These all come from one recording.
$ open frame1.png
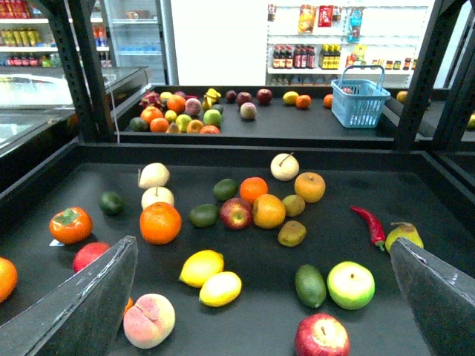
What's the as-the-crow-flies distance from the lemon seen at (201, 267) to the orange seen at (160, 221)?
14.7 centimetres
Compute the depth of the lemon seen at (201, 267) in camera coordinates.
59.1 centimetres
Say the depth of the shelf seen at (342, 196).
87.2 centimetres
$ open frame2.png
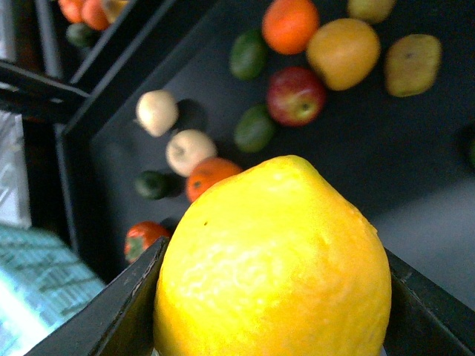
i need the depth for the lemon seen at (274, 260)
6.3 centimetres
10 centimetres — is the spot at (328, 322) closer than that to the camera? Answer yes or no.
yes
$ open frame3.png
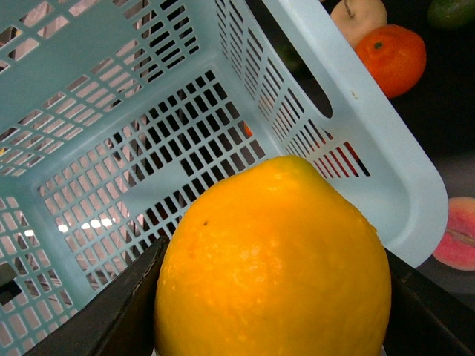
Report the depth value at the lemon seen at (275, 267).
6.3 centimetres
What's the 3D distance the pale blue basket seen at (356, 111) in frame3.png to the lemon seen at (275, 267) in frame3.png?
11.3 centimetres
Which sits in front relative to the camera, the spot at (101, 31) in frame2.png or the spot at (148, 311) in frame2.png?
the spot at (148, 311) in frame2.png
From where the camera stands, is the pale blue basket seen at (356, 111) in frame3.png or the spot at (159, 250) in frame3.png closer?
the spot at (159, 250) in frame3.png
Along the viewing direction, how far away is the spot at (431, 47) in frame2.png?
33.3 centimetres
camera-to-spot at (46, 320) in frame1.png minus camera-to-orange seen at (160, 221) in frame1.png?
-59.9 centimetres
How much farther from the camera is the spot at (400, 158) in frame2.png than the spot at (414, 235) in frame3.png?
23.1 centimetres
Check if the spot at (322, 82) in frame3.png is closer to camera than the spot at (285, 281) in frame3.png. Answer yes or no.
no
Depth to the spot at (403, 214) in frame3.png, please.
14.9 centimetres
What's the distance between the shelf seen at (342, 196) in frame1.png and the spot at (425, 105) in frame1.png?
42.0 centimetres
